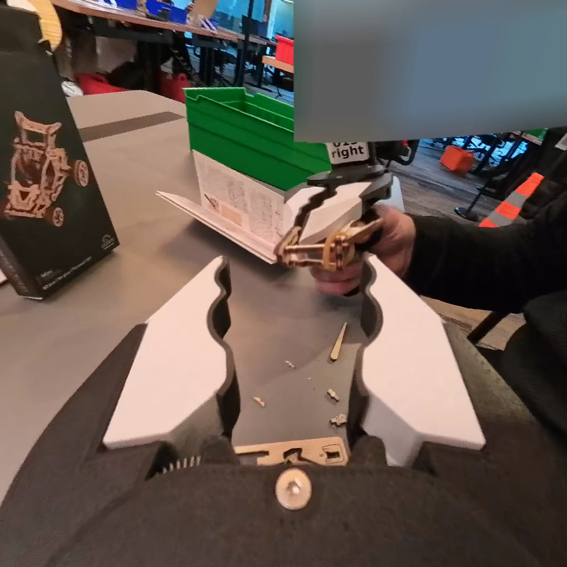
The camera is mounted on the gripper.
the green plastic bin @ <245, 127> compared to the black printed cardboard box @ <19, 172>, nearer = black printed cardboard box
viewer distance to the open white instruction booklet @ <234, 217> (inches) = 15.0
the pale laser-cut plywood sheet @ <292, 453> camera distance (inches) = 7.7
